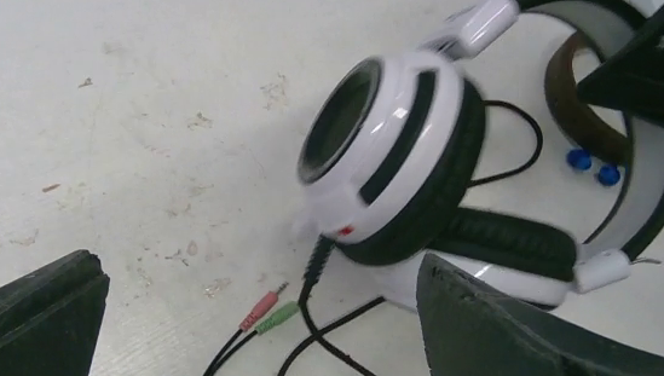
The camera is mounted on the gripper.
does point (316, 362) sit further than 500 millimeters away from the lens Nope.
Please determine how far apart point (82, 323) and point (316, 362) are. No need to be exact. Answer in a sentence. The real-world distance between point (82, 323) and point (316, 362) is approximately 263 millimeters.
When you look at this picture and think about how far things are from the camera, which would you say is nearer, point (494, 88) or point (185, 218)? Answer in a sentence. When point (494, 88) and point (185, 218) are compared by distance to the camera, the closer is point (185, 218).
How much further away from here is point (119, 103) than point (82, 323)? No need to be exact. Answer in a sentence. Point (119, 103) is more remote from the camera than point (82, 323) by 277 millimeters.
At what distance from the camera does point (212, 319) appear? No need to be exact. Answer in a sentence. Point (212, 319) appears at a camera distance of 357 millimeters.
Distance between point (494, 88) and point (115, 11) please
No need to be exact. Answer in a sentence. The actual distance between point (494, 88) and point (115, 11) is close to 346 millimeters.
